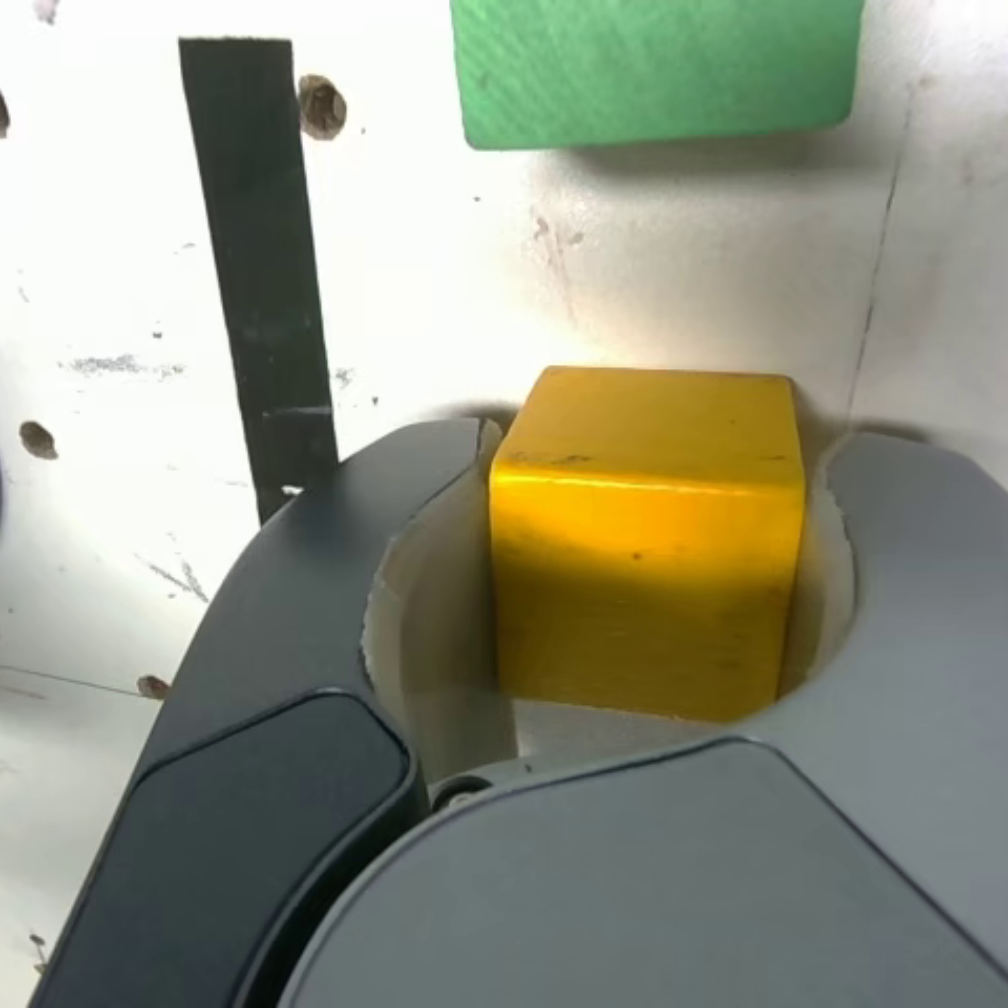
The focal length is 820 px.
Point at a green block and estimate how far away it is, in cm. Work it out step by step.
Position in the image: (656, 68)
Edge pixels: (456, 75), (855, 75)
Span in the image = 855 - 456 = 399 px
Real span ~ 4.0 cm
Depth = focal length * real span / span in the image = 820 * 4.0 / 399 = 8.2 cm
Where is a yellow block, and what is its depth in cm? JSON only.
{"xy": [647, 570], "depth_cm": 10.9}
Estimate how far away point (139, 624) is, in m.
0.201
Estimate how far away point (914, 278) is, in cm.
12.1
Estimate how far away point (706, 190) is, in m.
0.122
